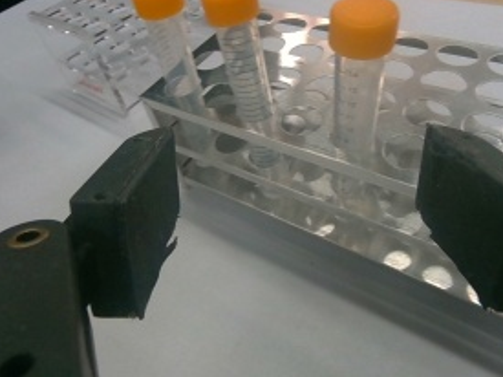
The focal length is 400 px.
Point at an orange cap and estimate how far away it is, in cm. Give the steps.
Location: (363, 15)
Endpoints: (330, 27), (397, 27)
Size in the image = 397 - 330 = 67 px
Real size: about 2.0 cm
Depth = focal length * real size / size in the image = 400 * 2.0 / 67 = 11.9 cm
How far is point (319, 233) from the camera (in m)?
0.20
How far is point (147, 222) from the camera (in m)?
0.08
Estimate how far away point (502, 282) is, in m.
0.07
